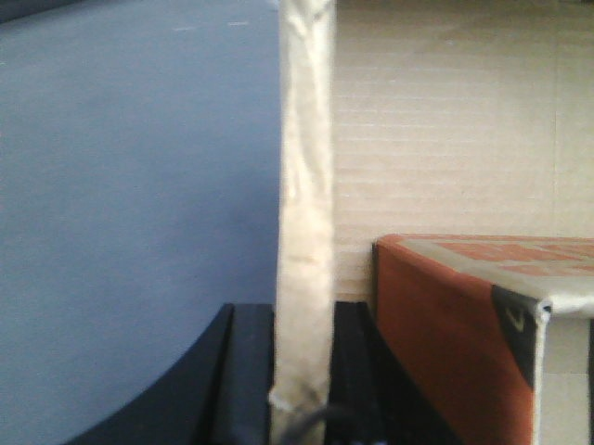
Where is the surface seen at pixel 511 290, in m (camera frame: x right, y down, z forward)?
(0.059, 0.023, 0.121)

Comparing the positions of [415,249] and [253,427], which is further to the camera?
[415,249]

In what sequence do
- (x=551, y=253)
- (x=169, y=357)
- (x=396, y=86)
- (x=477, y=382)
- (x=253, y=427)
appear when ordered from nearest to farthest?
(x=253, y=427) < (x=477, y=382) < (x=551, y=253) < (x=396, y=86) < (x=169, y=357)

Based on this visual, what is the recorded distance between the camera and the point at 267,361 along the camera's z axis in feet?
0.287

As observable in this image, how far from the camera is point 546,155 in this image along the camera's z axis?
27.2cm

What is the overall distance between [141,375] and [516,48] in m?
0.406

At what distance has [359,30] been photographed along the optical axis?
26.1 centimetres

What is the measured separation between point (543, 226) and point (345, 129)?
128 mm

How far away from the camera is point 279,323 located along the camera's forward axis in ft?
0.292

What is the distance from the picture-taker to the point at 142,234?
20.28 inches

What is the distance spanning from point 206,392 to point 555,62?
0.942 feet

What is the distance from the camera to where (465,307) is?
0.144 metres

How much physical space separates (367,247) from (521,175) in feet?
0.330

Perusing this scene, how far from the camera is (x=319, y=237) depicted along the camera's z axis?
0.091 m

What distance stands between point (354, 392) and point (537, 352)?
6.2 centimetres

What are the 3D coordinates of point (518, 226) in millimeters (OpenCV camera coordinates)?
(133, 15, 266)

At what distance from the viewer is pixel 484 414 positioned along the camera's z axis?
135 millimetres

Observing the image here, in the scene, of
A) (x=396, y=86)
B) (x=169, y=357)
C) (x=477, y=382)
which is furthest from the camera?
(x=169, y=357)

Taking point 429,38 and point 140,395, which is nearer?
point 140,395

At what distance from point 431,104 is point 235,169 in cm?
35.4

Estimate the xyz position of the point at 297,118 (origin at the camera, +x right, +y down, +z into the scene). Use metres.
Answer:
(0.002, -0.016, 0.091)

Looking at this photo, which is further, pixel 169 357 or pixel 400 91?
pixel 169 357

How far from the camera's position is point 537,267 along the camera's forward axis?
0.149m
